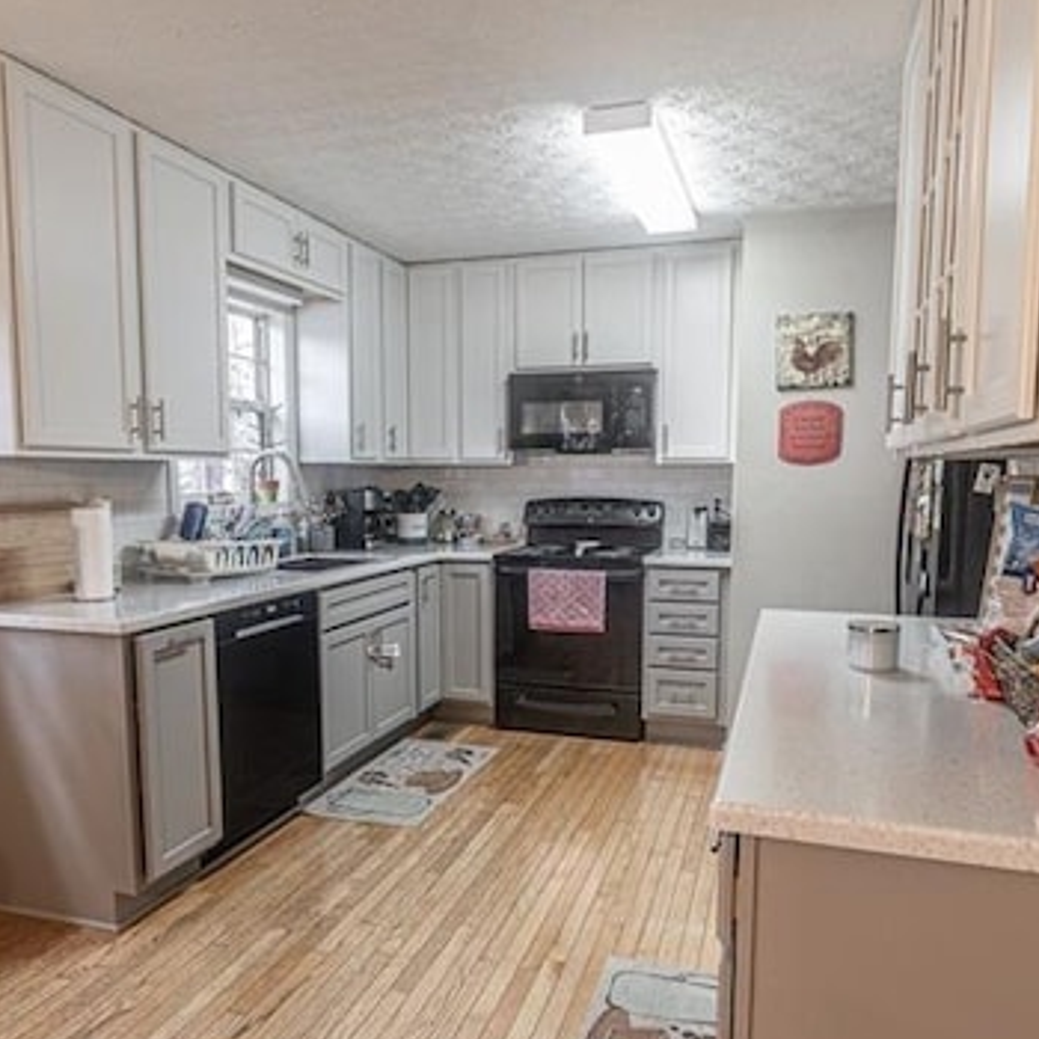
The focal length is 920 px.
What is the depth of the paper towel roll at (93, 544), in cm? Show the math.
Endpoints: (91, 501), (95, 601)
Physical size ≈ 31.1 cm
Size in pixels = √((95 − 91)² + (601 − 501)²) = 100 px
Depth = focal length × physical size ÷ size in pixels = 920 × 31.1 ÷ 100 = 286.1 cm
